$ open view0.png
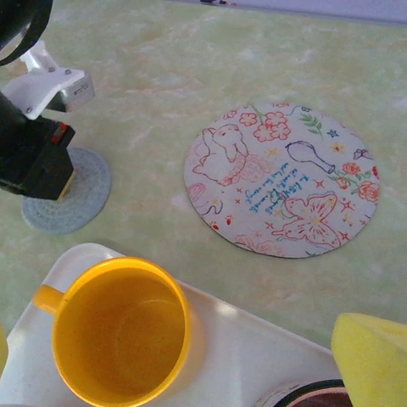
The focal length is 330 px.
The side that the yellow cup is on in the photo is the left.
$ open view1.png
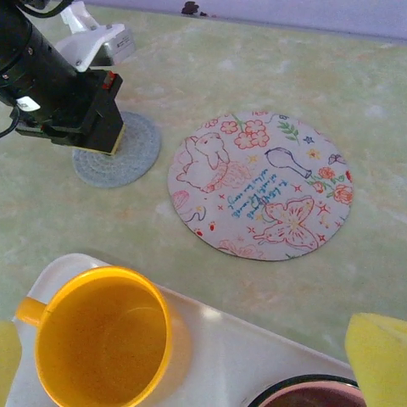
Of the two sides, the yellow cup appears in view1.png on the left.
